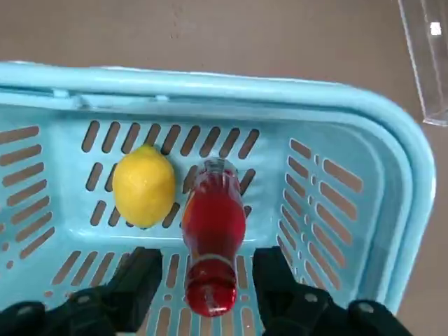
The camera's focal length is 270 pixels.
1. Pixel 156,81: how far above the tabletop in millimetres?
179 millimeters
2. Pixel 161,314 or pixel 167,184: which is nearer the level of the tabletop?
Pixel 167,184
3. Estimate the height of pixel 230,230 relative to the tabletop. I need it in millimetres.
136 millimeters
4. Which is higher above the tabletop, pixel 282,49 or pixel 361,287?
Pixel 361,287
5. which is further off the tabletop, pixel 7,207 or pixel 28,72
Pixel 28,72
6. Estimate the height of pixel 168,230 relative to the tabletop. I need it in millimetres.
0 millimeters
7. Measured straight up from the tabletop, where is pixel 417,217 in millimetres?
178 millimeters
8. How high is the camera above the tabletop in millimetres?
300 millimeters
